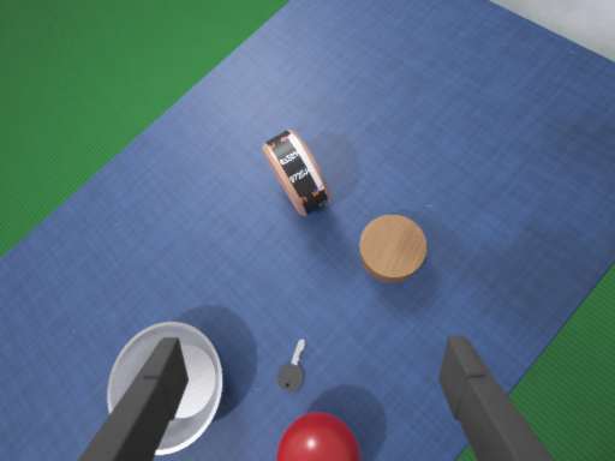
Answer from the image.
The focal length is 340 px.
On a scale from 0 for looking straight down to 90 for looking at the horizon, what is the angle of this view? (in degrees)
About 20°.

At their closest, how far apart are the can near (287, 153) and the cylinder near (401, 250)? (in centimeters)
About 5 centimeters.

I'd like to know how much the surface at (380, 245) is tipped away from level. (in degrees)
About 0°.

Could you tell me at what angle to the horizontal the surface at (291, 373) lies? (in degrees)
About 0°.

